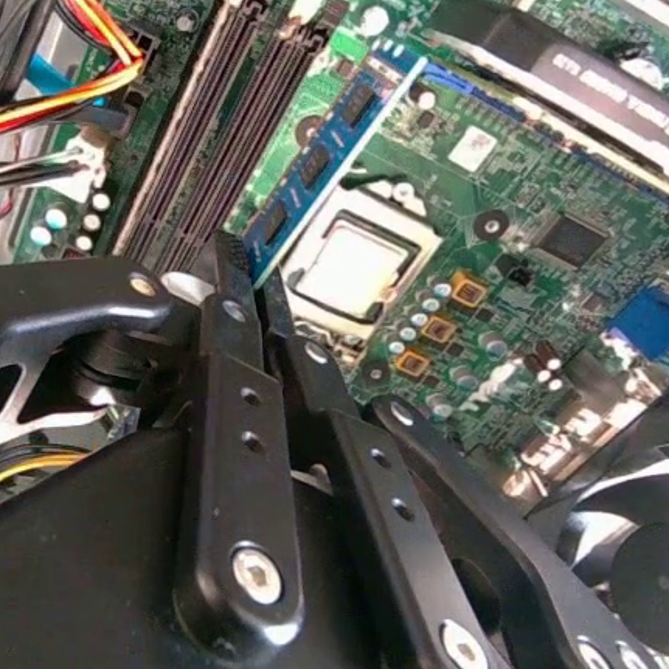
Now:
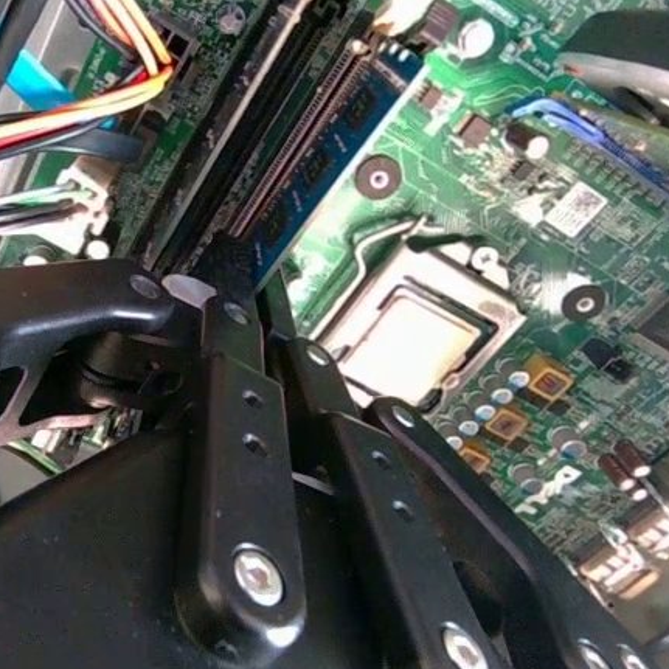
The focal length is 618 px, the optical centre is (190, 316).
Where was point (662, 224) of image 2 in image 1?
[544, 156]
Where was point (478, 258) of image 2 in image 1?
[398, 192]
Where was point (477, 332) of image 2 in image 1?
[404, 253]
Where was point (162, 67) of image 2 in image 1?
[134, 59]
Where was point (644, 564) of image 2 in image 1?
[572, 448]
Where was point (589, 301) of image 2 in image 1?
[494, 223]
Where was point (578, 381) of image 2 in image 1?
[496, 291]
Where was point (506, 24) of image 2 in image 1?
[397, 8]
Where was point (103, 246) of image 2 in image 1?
[104, 198]
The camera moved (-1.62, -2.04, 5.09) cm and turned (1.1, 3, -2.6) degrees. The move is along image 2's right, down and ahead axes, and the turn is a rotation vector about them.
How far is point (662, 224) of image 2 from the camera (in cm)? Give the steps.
In image 1: (544, 156)
Lens distortion: too large to triangulate
Estimated depth ~ 16.6 cm
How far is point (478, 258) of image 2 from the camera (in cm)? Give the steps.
In image 1: (398, 192)
Lens distortion: small
Corrected for the turn = (398, 192) rotated by (-1.1, -3, 2.6) degrees = (367, 215)
Shift in x = 367 - 478 = -111 px
Pixels from centre = 367 - 190 = 177 px
Depth = (focal length * move right - pixels from centre * move ahead) / shift = (618 * (-1.62) - 177 * 5.09) / (-111) = (-1001.16 - 900.93) / (-111) = -1902.09 / (-111) = 17.1 cm
